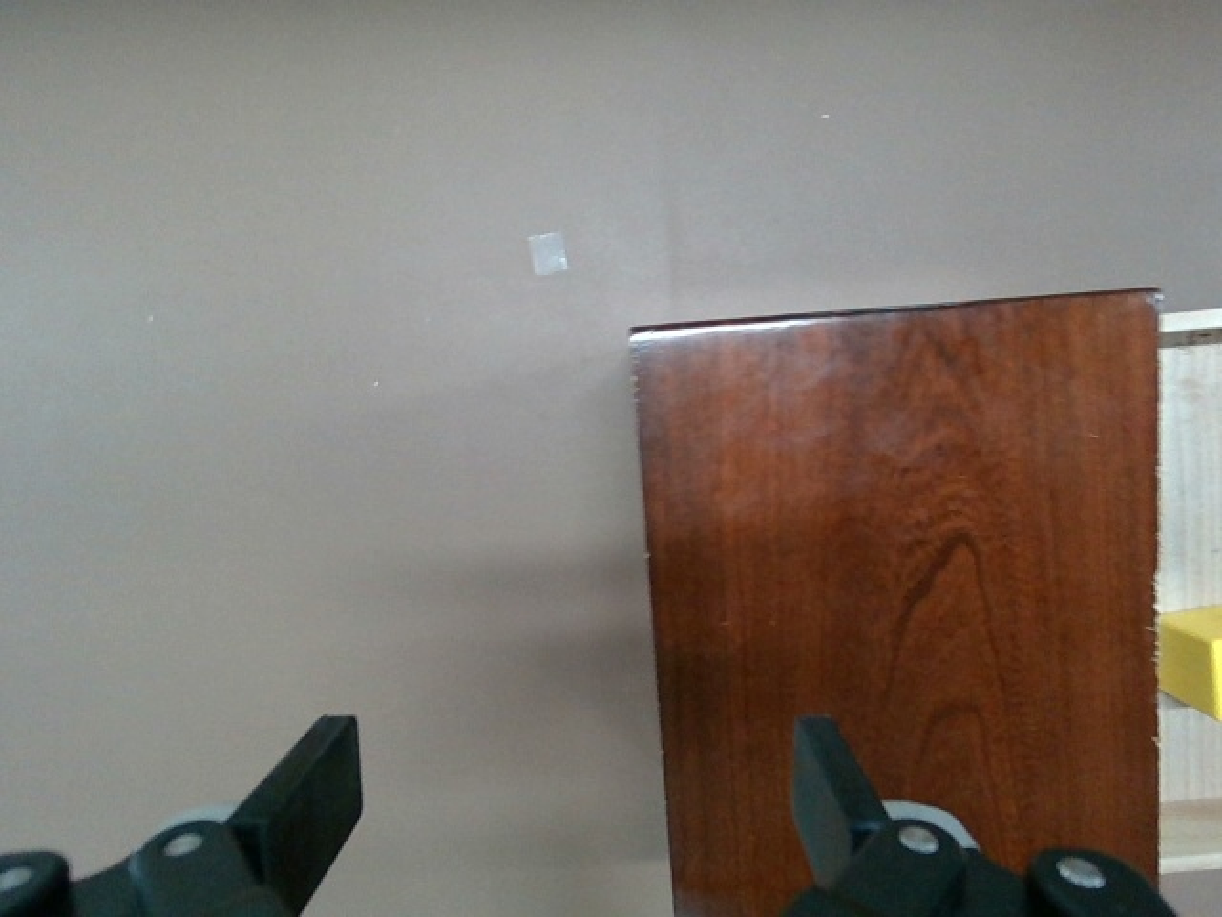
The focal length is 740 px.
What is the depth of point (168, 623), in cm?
60.3
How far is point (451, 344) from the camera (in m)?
0.572
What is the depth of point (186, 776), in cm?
61.6
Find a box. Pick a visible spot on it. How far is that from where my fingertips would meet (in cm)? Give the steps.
Where the fingertips would meet: pixel (570, 746), depth ≈ 16.4 cm
Box: pixel (896, 574), depth ≈ 37.1 cm
Forward = object depth − fingertip depth = 37.1 − 16.4 = 20.7 cm
Right of the fingertips ≈ 15.1 cm
Down from the fingertips ≈ -0.8 cm
Straight-line distance = √(forward² + right² + down²) = √(20.7² + 15.1² + (-0.8)²) = 25.6 cm
